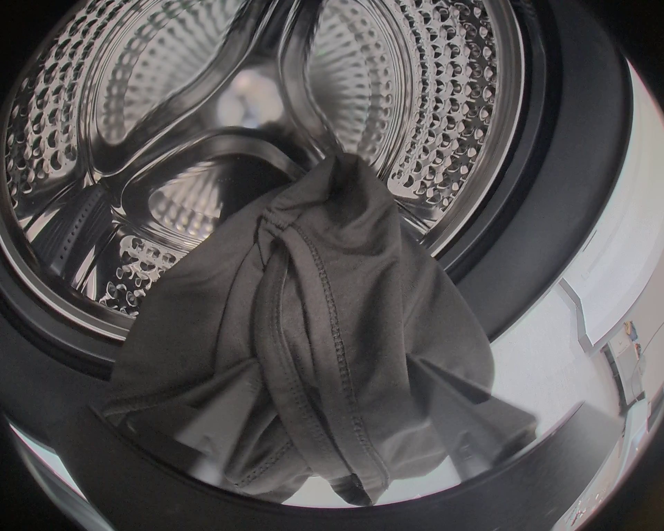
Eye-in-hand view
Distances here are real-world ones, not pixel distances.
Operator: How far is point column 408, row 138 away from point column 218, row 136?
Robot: Straight-line distance, point column 408, row 138 to point column 218, row 136: 28.5 cm.
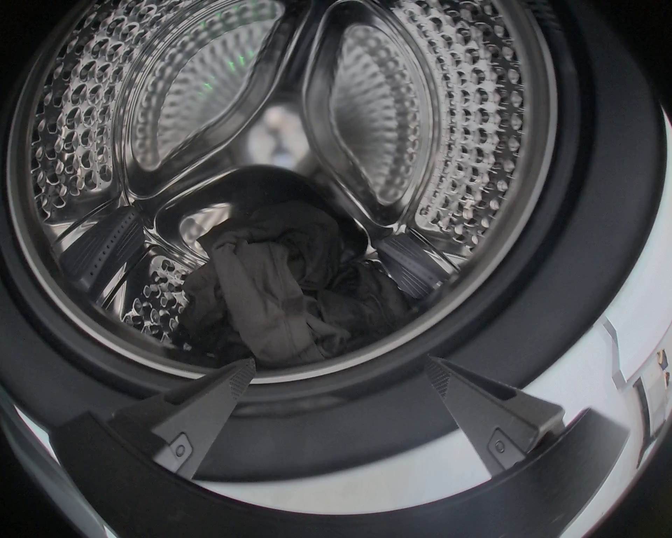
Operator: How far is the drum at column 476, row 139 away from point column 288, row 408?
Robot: Straight-line distance, the drum at column 476, row 139 to point column 288, row 408: 35.7 cm.
